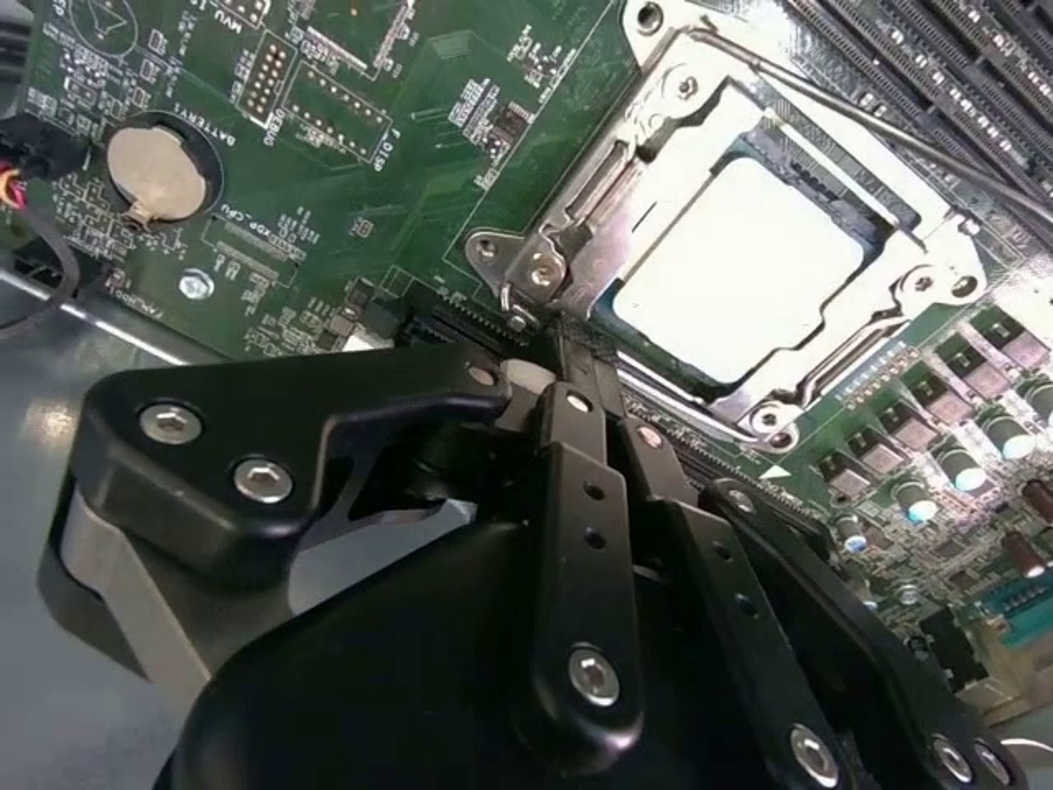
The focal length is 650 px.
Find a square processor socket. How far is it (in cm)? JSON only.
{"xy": [754, 250], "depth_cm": 13.9}
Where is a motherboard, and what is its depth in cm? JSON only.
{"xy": [825, 311], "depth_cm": 14.7}
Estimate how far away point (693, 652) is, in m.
0.081
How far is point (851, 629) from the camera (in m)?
0.098
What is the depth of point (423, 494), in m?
0.112
